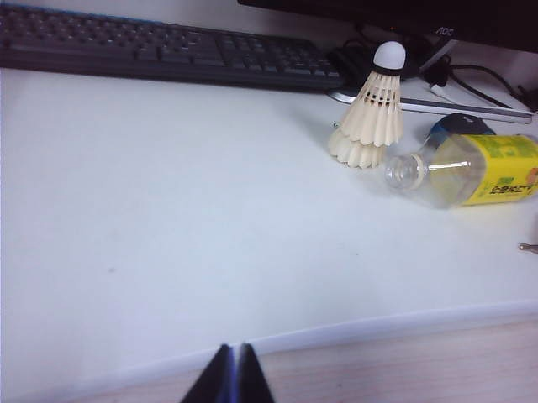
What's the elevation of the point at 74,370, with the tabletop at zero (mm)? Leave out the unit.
0
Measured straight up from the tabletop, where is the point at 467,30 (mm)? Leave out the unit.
98
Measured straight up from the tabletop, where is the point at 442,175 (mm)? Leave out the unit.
36
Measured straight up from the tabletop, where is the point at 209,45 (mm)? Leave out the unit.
26
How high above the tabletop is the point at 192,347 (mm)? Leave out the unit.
0
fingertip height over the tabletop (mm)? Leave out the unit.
106
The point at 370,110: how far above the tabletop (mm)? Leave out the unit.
56
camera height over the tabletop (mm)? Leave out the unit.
196
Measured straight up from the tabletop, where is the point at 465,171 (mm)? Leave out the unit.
45
